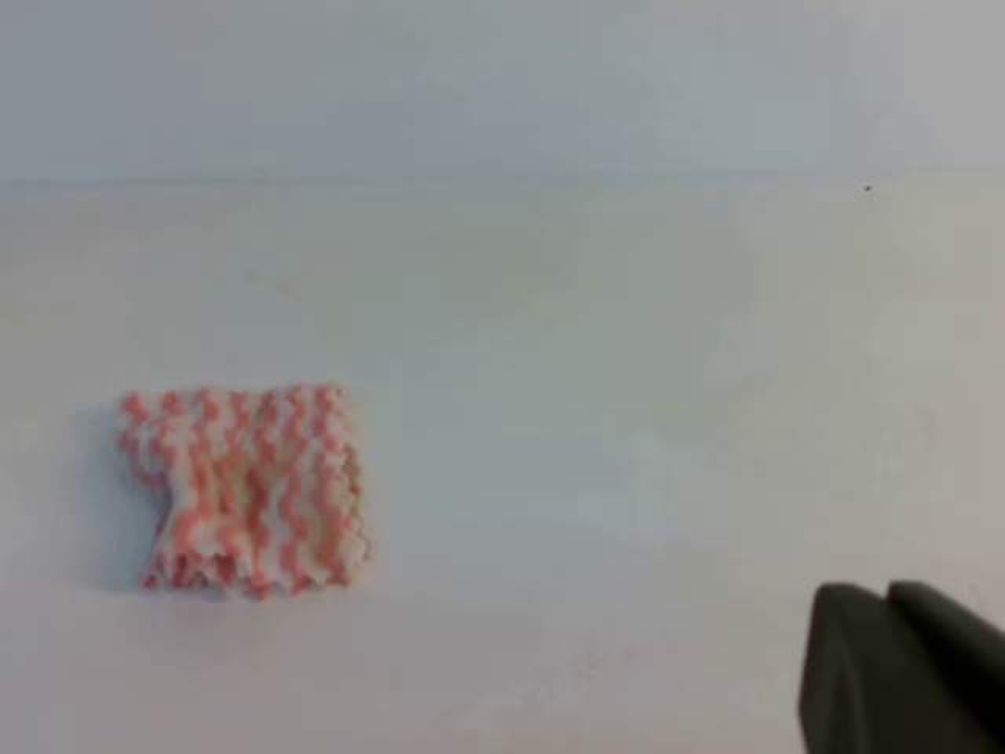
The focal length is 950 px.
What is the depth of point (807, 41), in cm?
56.5
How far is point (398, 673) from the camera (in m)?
0.331
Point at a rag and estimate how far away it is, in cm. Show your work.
Location: (244, 487)
Edges: (166, 499), (361, 478)
Size in the image = sqrt((361 - 166)^2 + (499 - 478)^2) = 196 px
Actual size: about 7.5 cm
Distance = focal length * actual size / size in the image = 950 * 7.5 / 196 = 36.4 cm
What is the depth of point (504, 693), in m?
0.328
